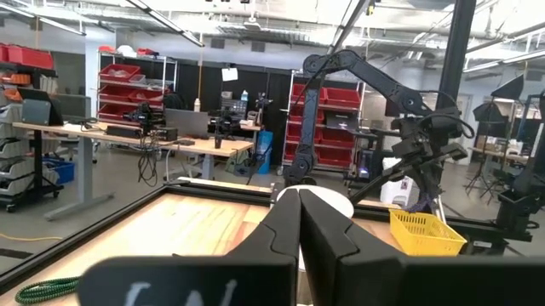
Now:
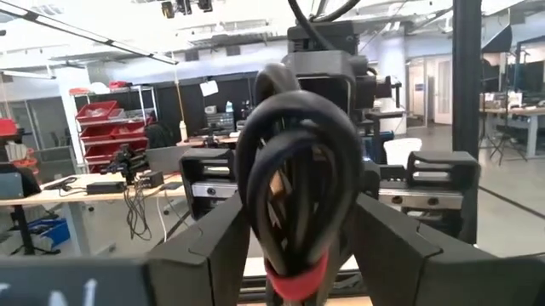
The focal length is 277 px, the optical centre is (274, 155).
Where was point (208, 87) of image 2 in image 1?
[229, 73]
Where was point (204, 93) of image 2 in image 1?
[224, 78]
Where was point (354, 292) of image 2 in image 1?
hidden
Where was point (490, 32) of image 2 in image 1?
[505, 80]
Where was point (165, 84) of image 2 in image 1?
[189, 62]
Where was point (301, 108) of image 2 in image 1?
moved
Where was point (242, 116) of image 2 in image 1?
[255, 106]
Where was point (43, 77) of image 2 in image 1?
[73, 32]
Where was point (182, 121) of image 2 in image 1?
[198, 99]
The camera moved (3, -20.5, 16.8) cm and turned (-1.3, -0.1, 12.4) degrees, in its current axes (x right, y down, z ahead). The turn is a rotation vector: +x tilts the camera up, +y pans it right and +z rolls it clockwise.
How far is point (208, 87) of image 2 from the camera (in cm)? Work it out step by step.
Match in image 1: (229, 73)
Lens distortion: small
Without the rotation = (229, 73) rotated by (1.3, 0.1, -12.4) degrees = (212, 78)
Disparity in y = 78 − 87 = -9 px, too small to triangulate
Depth by eye ≈ 469.1 cm
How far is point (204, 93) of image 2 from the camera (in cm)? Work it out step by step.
Match in image 1: (224, 78)
Lens distortion: small
Without the rotation = (224, 78) rotated by (1.3, 0.1, -12.4) degrees = (208, 84)
Disparity in y = 84 − 93 = -9 px, too small to triangulate
Depth by eye ≈ 468.1 cm
